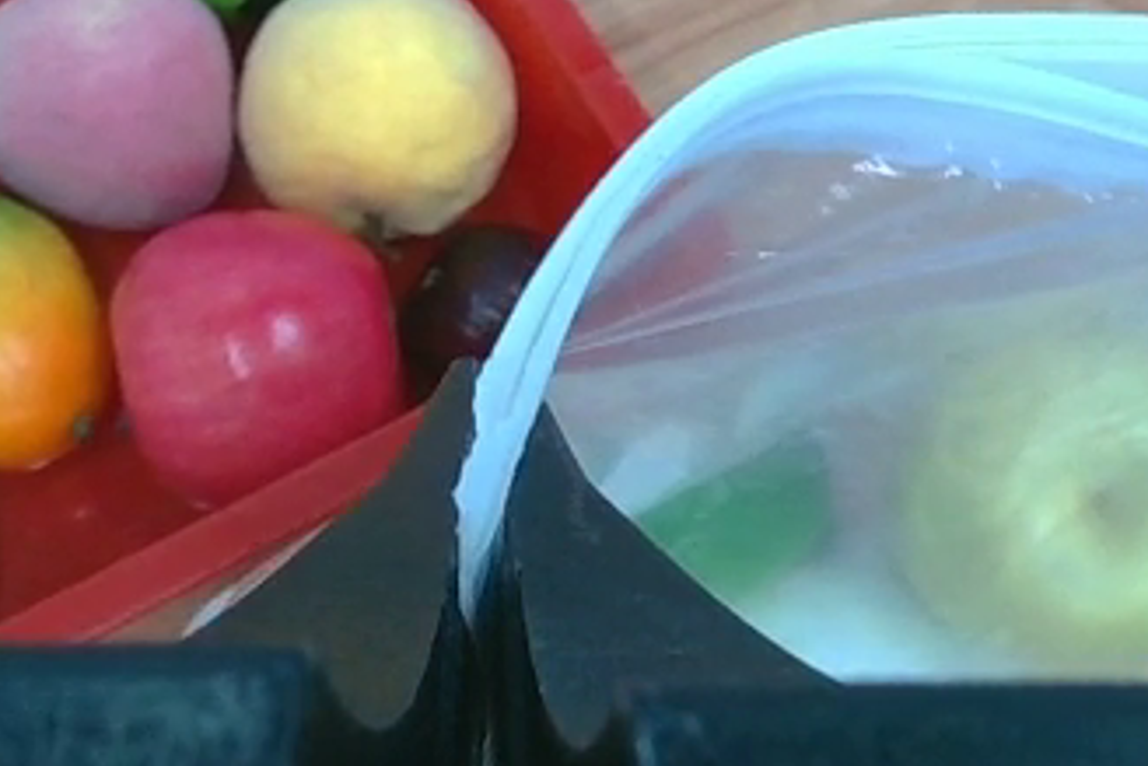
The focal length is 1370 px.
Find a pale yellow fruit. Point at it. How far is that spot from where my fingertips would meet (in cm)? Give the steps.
Where the fingertips would meet: pixel (485, 404), depth ≈ 14.9 cm
Pale yellow fruit: pixel (376, 82), depth ≈ 36.5 cm
Ahead = object depth − fingertip depth = 36.5 − 14.9 = 21.6 cm
Right of the fingertips ≈ -3.1 cm
Down from the fingertips ≈ -5.6 cm
Distance = √(ahead² + right² + down²) = √(21.6² + (-3.1)² + (-5.6)²) = 22.5 cm
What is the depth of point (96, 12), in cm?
36.6
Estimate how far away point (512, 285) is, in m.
0.37
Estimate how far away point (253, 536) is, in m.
0.31
